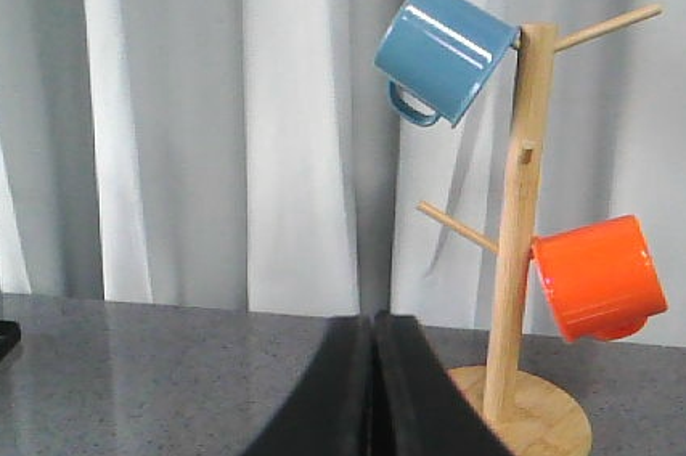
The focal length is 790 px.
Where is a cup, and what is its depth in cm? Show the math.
Location: (441, 48)
Edges: (392, 23), (481, 87)
Span in pixels = √((481 - 392)² + (87 - 23)²) = 110 px
Real span ≈ 6.6 cm
Distance = focal length × real span / span in pixels = 790 × 6.6 / 110 = 47.4 cm
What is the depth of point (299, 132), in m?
0.67
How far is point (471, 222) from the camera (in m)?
0.67
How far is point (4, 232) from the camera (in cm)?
73.1
